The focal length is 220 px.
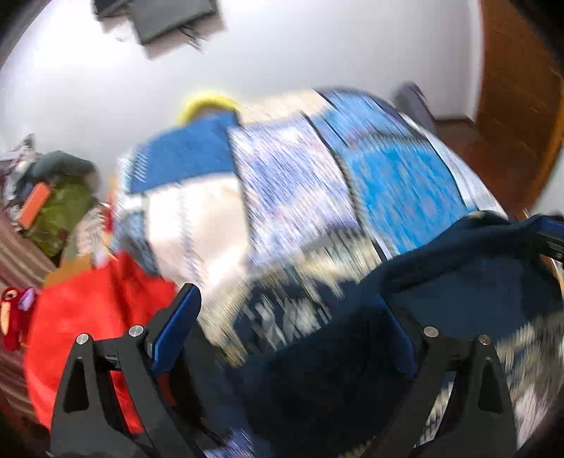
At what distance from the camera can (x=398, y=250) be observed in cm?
21.4

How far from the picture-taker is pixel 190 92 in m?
0.869

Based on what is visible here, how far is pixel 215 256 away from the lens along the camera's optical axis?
0.316m

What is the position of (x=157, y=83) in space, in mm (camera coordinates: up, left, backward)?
(724, 623, -772)

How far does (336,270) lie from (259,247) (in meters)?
0.140

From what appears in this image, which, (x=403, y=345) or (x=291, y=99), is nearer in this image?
(x=403, y=345)

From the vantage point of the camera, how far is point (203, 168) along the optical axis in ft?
1.144

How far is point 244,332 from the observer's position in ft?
0.678

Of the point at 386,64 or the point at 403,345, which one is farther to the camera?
the point at 386,64

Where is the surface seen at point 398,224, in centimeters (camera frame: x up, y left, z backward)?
(0.5, -15.9, -26.7)

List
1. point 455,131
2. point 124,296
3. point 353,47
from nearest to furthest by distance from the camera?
point 124,296 < point 353,47 < point 455,131

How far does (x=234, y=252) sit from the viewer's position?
1.055 ft

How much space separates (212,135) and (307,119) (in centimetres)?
20.0

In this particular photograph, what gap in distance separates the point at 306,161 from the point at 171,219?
24.3 cm

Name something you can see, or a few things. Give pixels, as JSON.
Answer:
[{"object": "navy garment", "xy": [458, 282]}]

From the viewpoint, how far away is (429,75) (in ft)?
3.077

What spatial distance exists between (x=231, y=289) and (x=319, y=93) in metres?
0.469

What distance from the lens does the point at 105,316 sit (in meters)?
0.156
